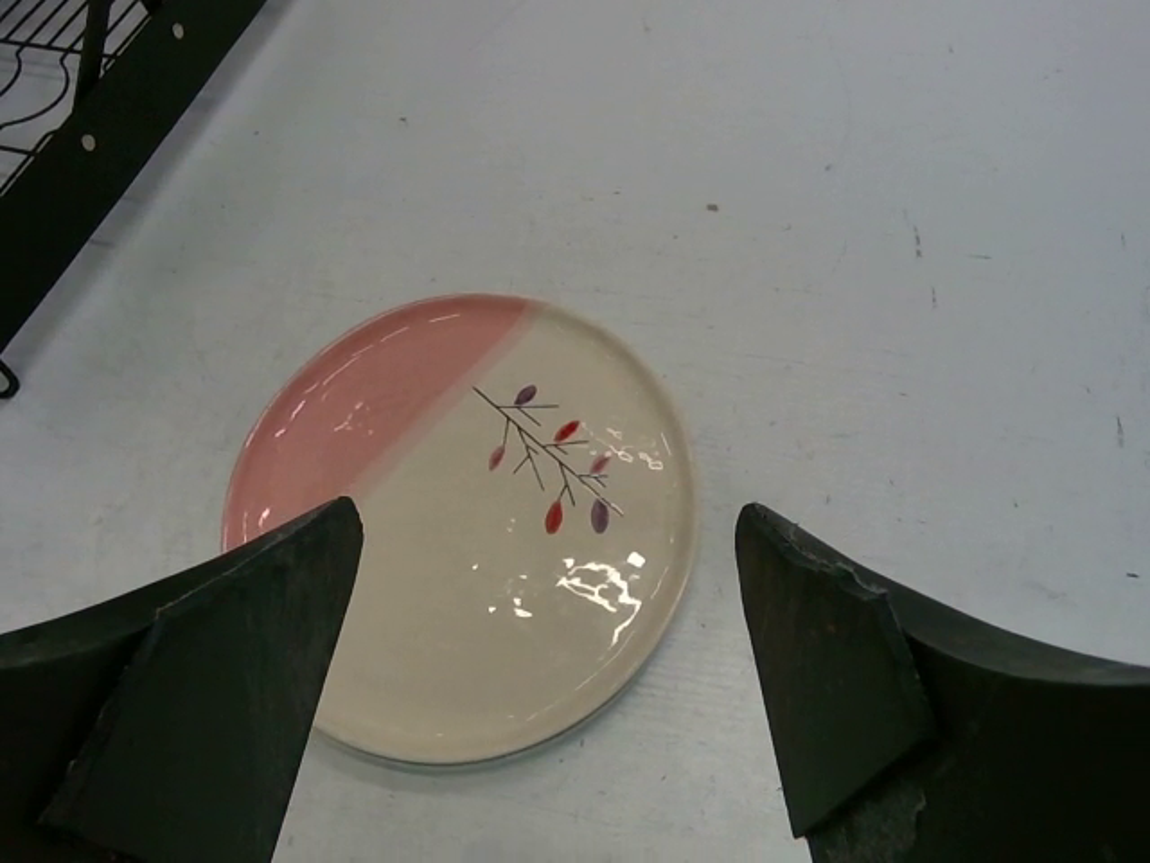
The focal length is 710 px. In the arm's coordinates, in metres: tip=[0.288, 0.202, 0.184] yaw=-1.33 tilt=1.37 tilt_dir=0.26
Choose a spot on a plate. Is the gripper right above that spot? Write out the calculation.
Plate: at (509, 453)
Spot straight below the gripper: (596, 657)
Error right in the picture ≈ -0.039 m
Error up in the picture ≈ 0.089 m
Picture right, in the arm's axes = (cos(yaw), sin(yaw)) = (cos(-1.33), sin(-1.33)) = (0.238, -0.971)
Picture up, in the arm's axes = (-sin(yaw), cos(yaw)) = (0.971, 0.238)
Move = error right × picture right + error up × picture up = -0.039 × (0.238, -0.971) + 0.089 × (0.971, 0.238) = (0.077, 0.059) m
Target = tip + move = (0.288, 0.202) + (0.077, 0.059) = (0.365, 0.261) m
Distance to move = √(0.077² + 0.059²) = 0.097 m
Lined up (within 0.02 m)? 0.097 ≥ 0.02, so no
